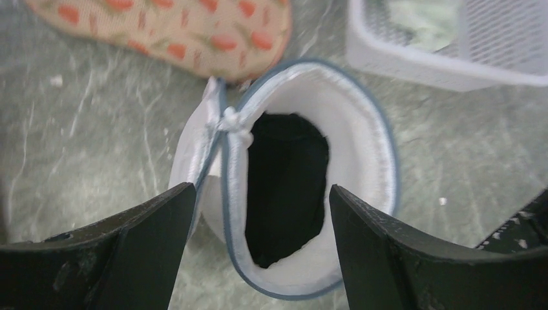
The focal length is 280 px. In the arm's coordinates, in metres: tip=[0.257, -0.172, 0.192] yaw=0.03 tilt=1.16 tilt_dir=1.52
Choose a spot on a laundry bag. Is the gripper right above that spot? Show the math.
Laundry bag: at (301, 140)
Where the gripper would land: (240, 212)
Gap right in the picture ≈ 0.062 m
Gap up in the picture ≈ 0.077 m
Picture right, in the arm's axes = (cos(yaw), sin(yaw)) = (cos(0.03), sin(0.03)) = (1.000, 0.030)
Picture up, in the arm's axes = (-sin(yaw), cos(yaw)) = (-0.030, 1.000)
Move = gap right × picture right + gap up × picture up = 0.062 × (1.000, 0.030) + 0.077 × (-0.030, 1.000) = (0.060, 0.079) m
Goal = tip + move = (0.257, -0.172) + (0.060, 0.079) = (0.317, -0.093) m
Length of the move = √(0.060² + 0.079²) = 0.099 m
Lined up (within 0.02 m)? 0.099 ≥ 0.02, so no
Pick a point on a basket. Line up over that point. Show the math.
Basket: at (495, 55)
Where the gripper would land: (240, 212)
Gap right in the picture ≈ 0.345 m
Gap up in the picture ≈ 0.218 m
Picture right, in the arm's axes = (cos(yaw), sin(yaw)) = (cos(0.03), sin(0.03)) = (1.000, 0.030)
Picture up, in the arm's axes = (-sin(yaw), cos(yaw)) = (-0.030, 1.000)
Move = gap right × picture right + gap up × picture up = 0.345 × (1.000, 0.030) + 0.218 × (-0.030, 1.000) = (0.338, 0.228) m
Goal = tip + move = (0.257, -0.172) + (0.338, 0.228) = (0.595, 0.056) m
Length of the move = √(0.338² + 0.228²) = 0.408 m
Lined up to begin with (within 0.02 m)? 0.408 ≥ 0.02, so no
